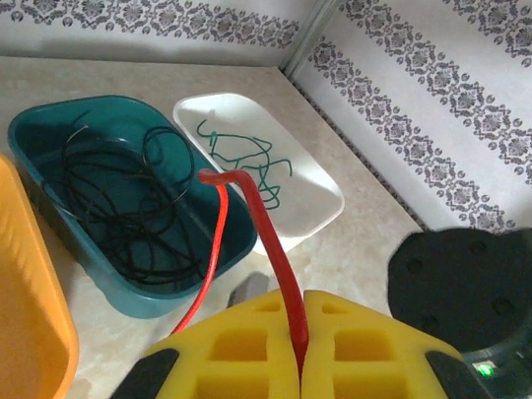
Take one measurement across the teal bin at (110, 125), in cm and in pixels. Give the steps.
True size ~ 16.4 cm
Edges: (61, 238), (188, 142)
Size in pixels = sqrt((188 - 61)**2 + (238 - 142)**2) = 159 px
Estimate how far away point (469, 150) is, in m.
0.704
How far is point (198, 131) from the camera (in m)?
0.564
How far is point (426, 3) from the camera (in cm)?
71.1
